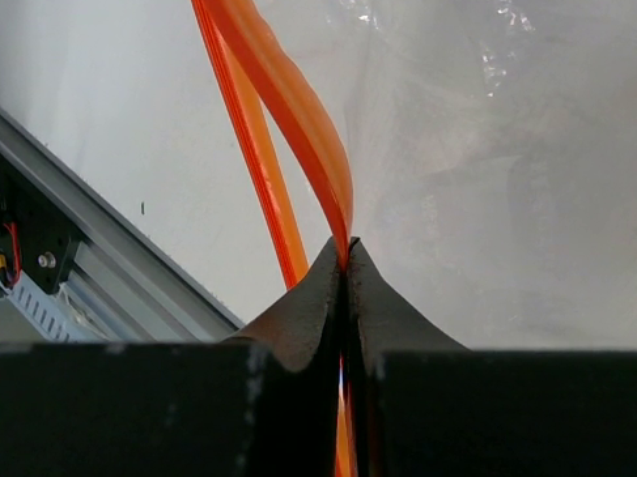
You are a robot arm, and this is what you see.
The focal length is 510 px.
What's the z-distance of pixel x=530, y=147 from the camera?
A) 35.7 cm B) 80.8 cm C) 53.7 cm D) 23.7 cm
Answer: D) 23.7 cm
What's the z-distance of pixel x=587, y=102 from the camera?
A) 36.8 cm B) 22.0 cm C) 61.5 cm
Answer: B) 22.0 cm
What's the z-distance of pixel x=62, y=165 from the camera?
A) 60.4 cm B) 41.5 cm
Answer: B) 41.5 cm
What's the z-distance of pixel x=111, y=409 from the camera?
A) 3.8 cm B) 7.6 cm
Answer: A) 3.8 cm
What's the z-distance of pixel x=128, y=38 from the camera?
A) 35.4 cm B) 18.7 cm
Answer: A) 35.4 cm
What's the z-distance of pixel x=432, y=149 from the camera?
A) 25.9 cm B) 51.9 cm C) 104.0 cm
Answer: A) 25.9 cm
